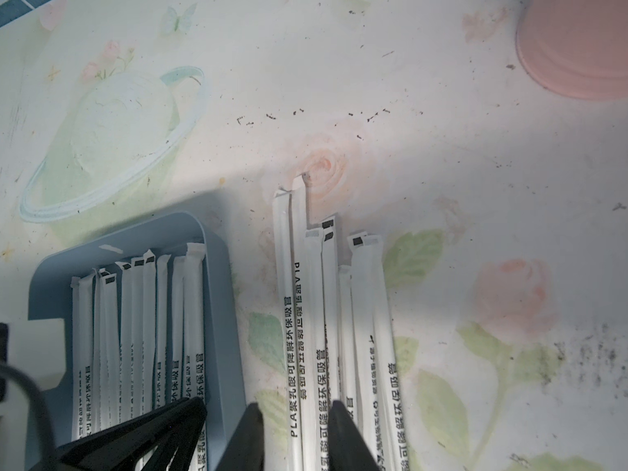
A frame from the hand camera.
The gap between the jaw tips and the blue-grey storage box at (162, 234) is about 0.188 m.
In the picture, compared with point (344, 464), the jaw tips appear higher.
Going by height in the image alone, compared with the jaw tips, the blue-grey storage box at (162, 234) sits higher.
